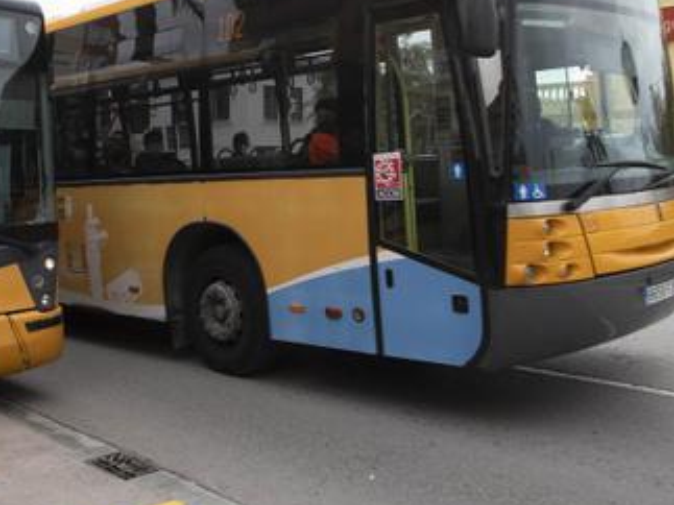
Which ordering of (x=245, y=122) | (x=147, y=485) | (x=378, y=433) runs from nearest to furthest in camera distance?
(x=147, y=485)
(x=378, y=433)
(x=245, y=122)

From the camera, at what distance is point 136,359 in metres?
8.25

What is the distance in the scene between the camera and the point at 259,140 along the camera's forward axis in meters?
7.12

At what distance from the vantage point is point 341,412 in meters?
6.54

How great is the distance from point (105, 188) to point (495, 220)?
4.13 m

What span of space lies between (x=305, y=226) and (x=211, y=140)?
1213 mm

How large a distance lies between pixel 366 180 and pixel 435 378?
1842 millimetres

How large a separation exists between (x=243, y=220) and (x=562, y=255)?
8.08 ft

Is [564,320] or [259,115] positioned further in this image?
[259,115]

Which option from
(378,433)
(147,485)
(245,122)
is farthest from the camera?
(245,122)

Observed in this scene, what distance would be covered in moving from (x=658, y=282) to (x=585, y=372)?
1.34 meters

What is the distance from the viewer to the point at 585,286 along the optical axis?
19.4 ft

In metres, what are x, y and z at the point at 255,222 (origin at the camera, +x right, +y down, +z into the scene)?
(-0.60, -0.22, 7.15)

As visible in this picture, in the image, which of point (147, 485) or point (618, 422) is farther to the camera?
point (618, 422)

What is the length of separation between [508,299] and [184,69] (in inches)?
133

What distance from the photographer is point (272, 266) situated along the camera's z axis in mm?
7076

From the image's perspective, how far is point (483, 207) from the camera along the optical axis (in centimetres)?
573

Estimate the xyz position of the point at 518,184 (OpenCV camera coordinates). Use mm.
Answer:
(1022, -393, 5688)

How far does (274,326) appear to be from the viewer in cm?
714

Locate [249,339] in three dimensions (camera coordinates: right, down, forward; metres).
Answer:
(-0.66, 0.63, 7.32)

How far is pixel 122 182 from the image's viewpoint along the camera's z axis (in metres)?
8.35

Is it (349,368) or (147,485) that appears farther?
(349,368)
